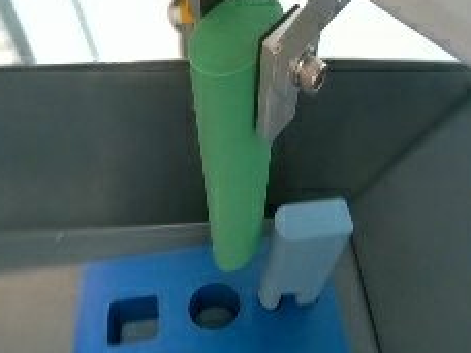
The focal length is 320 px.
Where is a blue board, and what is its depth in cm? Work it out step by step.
Location: (263, 349)
Opposite edges: (77, 330), (341, 330)
Apparent span = 341 − 77 = 264 px
Real span ≈ 22.9 cm
Distance from the camera = focal length × real span / apparent span = 320 × 22.9 / 264 = 27.8 cm
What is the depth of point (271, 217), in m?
0.388
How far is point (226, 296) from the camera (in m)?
0.308
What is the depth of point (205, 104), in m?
0.135
